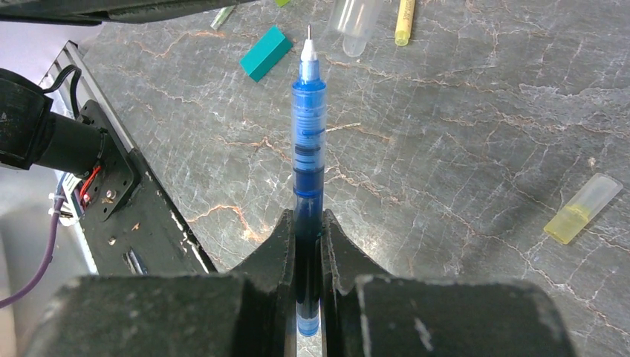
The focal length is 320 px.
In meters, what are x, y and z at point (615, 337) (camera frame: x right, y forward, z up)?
(0.142, 0.151, -0.074)

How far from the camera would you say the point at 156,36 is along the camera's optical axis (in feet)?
1.408

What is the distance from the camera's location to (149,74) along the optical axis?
410 mm

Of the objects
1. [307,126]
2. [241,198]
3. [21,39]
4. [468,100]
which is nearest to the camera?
[307,126]

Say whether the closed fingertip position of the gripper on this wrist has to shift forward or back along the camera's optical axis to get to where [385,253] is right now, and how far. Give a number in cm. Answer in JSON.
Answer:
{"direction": "forward", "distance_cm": 6.2}

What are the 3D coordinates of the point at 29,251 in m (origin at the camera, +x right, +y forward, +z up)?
(-0.383, 0.429, -0.096)

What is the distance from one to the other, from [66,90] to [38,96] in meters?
0.219

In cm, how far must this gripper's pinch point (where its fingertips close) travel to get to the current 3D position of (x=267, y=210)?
12.2

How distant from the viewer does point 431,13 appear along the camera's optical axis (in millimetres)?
241

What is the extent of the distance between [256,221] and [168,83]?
0.752 feet

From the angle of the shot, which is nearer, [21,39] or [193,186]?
[193,186]

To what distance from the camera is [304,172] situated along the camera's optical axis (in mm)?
93

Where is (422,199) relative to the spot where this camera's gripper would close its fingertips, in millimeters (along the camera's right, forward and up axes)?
(73, 60, 4)

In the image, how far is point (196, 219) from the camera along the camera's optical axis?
0.302 m

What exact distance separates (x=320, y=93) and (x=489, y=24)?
19.9 centimetres

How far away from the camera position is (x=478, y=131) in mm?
203

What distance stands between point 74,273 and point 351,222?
34.4 centimetres

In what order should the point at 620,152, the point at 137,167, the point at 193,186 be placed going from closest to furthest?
the point at 620,152 < the point at 193,186 < the point at 137,167

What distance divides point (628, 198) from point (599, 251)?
3.0 cm

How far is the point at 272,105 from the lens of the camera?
0.965 ft

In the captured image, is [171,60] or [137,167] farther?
[171,60]

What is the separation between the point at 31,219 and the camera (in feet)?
1.480

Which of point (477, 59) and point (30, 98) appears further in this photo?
point (30, 98)

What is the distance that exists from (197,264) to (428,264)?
198mm

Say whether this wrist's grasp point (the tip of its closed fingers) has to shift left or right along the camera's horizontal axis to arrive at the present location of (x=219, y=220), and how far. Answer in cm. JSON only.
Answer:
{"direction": "left", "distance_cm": 8.3}

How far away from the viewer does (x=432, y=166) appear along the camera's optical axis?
21.1cm

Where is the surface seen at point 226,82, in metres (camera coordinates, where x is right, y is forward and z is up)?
(-0.091, 0.333, 0.100)
